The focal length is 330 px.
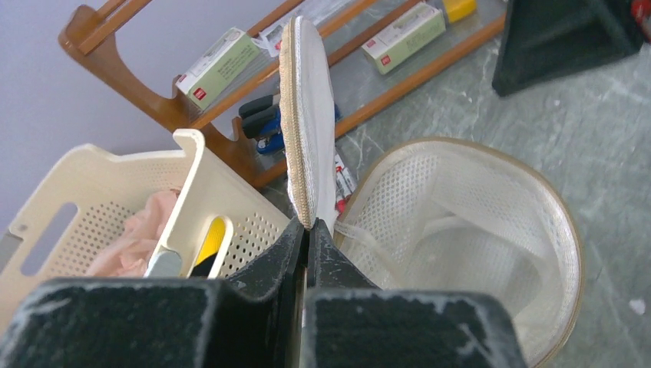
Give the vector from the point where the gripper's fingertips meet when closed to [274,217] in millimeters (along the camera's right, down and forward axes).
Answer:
(-53, 20, 245)

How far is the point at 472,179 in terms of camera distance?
240mm

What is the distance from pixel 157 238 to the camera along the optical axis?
481mm

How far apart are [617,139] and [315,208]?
0.345 meters

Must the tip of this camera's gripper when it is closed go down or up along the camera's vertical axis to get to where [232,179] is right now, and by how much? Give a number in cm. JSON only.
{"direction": "up", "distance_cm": 2.5}

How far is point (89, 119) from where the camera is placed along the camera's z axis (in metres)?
0.532

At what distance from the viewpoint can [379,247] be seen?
0.272 meters

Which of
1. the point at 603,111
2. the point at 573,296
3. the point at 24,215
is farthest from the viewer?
the point at 24,215

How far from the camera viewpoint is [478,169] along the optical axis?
0.231 meters

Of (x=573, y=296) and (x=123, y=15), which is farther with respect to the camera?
(x=123, y=15)

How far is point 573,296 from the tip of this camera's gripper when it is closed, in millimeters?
141

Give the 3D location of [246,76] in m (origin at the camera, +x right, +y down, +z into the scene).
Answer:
(-0.099, -0.141, 0.423)

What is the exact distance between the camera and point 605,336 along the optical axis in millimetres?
250

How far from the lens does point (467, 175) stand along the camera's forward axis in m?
0.241

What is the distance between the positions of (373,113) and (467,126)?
13.2 centimetres

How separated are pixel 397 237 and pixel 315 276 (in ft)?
0.683

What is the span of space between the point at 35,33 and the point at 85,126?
13.9cm

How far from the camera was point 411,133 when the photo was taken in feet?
1.459

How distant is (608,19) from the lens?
0.144m

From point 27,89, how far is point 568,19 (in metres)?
0.635

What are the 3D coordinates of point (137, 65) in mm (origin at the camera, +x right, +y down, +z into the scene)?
(-308, -199, 542)

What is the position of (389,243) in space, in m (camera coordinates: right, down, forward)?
(0.055, 0.048, 0.278)

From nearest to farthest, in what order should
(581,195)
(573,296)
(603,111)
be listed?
(573,296) < (581,195) < (603,111)

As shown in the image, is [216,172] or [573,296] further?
[216,172]

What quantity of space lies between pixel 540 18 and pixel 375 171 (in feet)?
0.481

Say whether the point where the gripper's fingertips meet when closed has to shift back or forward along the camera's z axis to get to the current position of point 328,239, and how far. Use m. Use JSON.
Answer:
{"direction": "back", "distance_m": 0.036}
